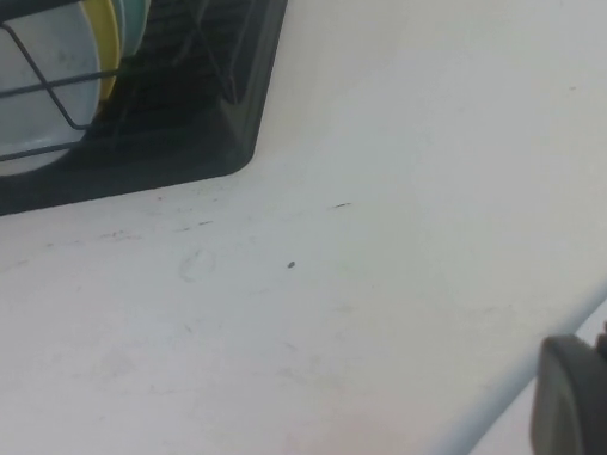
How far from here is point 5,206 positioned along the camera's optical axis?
0.47 metres

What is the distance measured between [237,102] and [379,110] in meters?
0.09

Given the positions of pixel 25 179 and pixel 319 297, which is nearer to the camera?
pixel 319 297

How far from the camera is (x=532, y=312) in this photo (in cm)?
29.4

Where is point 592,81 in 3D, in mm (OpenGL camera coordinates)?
(159, 81, -403)

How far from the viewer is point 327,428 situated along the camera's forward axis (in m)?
0.28

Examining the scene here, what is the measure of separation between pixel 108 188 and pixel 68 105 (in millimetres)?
54

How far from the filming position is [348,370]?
29.8cm

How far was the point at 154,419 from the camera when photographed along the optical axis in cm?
30.7

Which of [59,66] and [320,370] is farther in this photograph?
[59,66]

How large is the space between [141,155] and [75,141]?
4.7 centimetres

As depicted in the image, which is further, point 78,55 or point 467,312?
point 78,55

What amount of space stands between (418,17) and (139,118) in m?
0.22

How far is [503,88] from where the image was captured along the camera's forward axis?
1.389ft

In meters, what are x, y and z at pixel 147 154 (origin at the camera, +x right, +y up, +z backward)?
(-0.092, 0.043, -0.431)

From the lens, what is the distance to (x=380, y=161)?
1.325 feet

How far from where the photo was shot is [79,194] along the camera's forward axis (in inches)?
18.06

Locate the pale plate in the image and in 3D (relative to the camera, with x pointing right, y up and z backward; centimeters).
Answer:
[10, 82], at (-17.6, 8.7, -44.1)
